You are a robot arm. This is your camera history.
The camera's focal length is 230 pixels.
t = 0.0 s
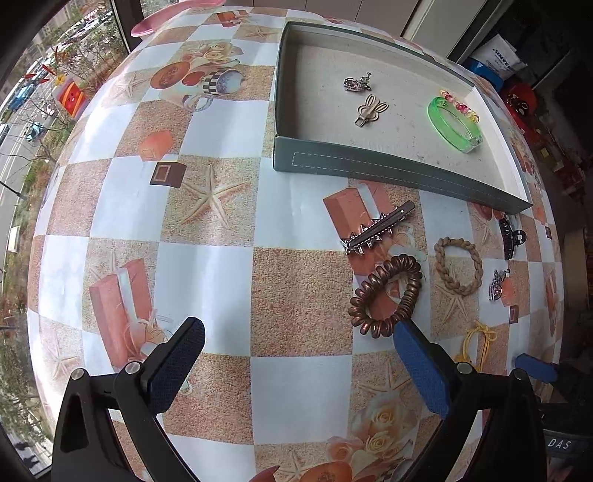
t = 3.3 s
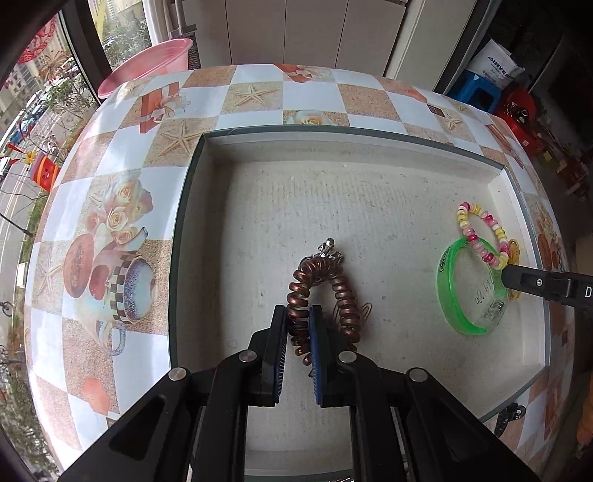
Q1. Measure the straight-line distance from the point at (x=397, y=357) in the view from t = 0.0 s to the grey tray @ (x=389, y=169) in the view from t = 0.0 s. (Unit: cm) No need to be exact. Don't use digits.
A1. Thirteen centimetres

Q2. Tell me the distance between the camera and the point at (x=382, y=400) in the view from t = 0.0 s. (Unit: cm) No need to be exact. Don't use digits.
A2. Thirteen centimetres

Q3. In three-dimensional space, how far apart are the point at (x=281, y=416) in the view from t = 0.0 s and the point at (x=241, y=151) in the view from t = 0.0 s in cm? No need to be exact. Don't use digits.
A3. Eighteen centimetres

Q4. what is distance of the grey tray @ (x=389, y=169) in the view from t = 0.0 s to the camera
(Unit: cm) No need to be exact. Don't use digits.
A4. Fourteen centimetres

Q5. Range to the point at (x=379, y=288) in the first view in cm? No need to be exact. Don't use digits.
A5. Fourteen centimetres

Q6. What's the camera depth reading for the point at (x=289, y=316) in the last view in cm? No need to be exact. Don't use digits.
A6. Eleven centimetres

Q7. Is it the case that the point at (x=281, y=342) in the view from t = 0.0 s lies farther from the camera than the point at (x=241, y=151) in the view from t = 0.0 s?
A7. No

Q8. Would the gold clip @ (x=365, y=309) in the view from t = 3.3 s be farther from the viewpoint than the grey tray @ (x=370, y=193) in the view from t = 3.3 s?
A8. No

